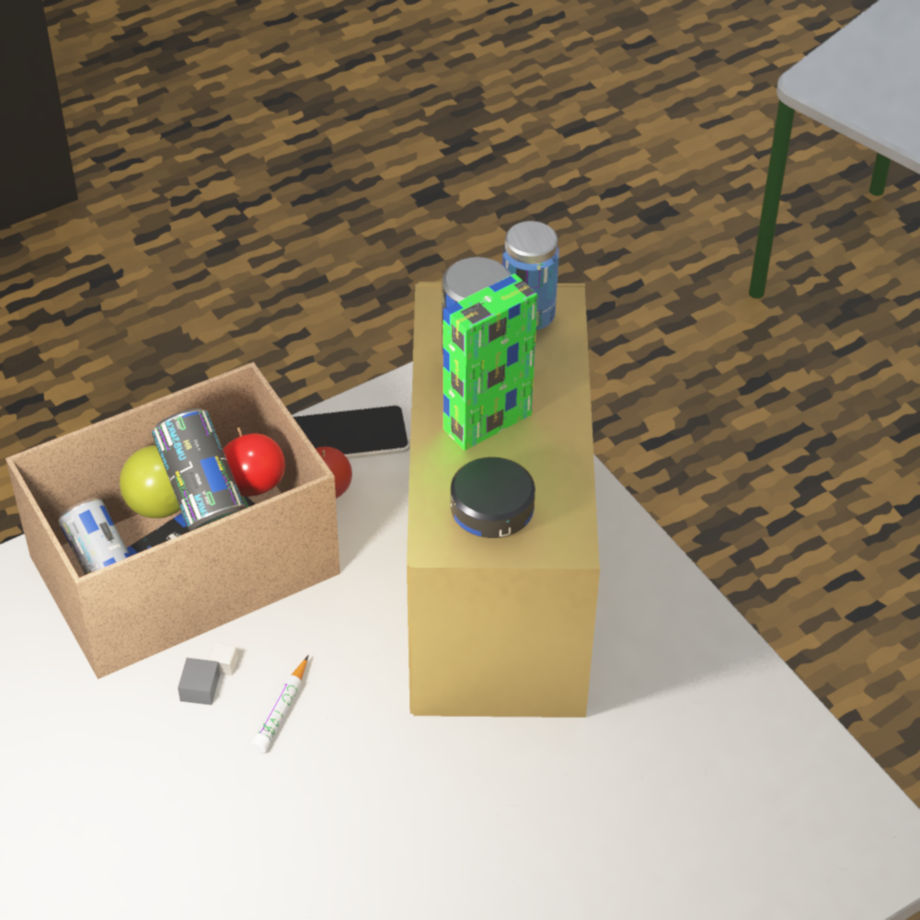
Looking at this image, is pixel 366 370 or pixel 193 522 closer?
pixel 193 522

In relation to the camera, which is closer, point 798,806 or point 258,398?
point 798,806

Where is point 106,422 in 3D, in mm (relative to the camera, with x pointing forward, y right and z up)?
(2177, -393, 41)

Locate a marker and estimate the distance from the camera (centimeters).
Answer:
(279, 708), 210.7 centimeters

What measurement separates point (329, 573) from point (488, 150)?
5.571 feet

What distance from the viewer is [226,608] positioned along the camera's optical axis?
7.171 feet

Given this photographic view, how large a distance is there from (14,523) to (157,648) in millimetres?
1041

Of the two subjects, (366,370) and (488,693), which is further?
(366,370)

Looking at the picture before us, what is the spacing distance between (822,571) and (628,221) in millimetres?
867

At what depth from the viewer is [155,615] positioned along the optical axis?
6.983ft

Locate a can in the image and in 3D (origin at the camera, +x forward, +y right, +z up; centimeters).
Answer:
[492,497], at (194.7, 3.2, -3.7)

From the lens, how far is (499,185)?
3.695 meters

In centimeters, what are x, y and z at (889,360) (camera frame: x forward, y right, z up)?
(339.2, 74.2, 17.3)

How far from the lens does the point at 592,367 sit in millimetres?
3375

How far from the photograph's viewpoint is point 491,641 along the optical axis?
2.021 metres

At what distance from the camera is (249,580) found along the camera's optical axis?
2.173 metres

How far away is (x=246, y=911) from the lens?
196.4 centimetres

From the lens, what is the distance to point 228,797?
2.053 metres

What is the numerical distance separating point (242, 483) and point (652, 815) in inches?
22.56
